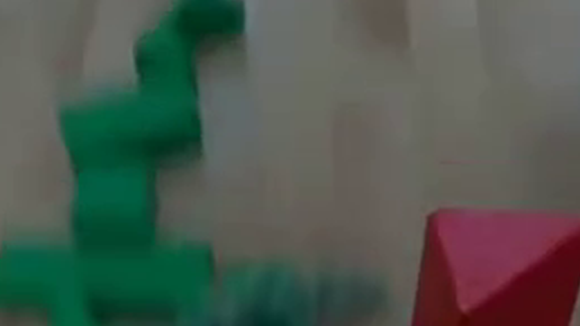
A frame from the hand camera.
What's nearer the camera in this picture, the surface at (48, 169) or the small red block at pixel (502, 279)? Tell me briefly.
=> Should be the small red block at pixel (502, 279).
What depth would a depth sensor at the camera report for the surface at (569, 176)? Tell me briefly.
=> Looks like 0.368 m.
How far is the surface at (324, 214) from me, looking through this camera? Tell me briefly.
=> 0.351 m from the camera.
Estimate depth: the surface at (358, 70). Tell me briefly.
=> Roughly 0.407 m from the viewpoint.
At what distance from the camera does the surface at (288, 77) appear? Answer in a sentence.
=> I'd say 0.402 m.
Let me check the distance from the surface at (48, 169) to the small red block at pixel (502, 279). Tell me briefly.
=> 0.300 m or so.
